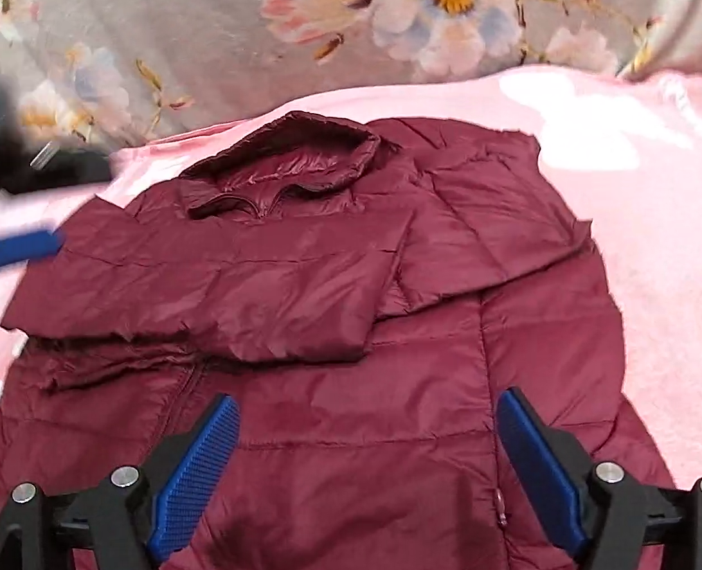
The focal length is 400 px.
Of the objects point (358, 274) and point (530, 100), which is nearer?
point (358, 274)

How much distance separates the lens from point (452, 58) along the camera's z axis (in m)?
0.512

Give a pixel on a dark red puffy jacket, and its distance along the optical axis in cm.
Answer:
(340, 446), 16.3 cm

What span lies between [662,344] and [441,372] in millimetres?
136

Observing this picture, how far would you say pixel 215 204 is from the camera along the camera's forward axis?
0.389 metres

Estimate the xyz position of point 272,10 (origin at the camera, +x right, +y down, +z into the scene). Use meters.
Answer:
(-0.112, -0.376, 0.439)

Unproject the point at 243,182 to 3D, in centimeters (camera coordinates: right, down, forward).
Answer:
(-12.4, -11.8, 43.6)

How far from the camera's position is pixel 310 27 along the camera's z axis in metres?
0.466

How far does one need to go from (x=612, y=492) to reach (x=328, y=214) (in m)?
0.291

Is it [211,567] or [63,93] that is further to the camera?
[63,93]

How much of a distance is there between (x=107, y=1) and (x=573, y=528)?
715 millimetres

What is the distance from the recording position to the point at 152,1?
16.03 inches

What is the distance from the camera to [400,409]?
6.72 inches

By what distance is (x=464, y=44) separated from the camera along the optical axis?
49.0 cm

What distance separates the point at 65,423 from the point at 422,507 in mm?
224

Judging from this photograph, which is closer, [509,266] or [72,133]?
[509,266]

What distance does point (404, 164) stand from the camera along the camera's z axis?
33.9 centimetres

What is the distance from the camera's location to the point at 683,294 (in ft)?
0.623
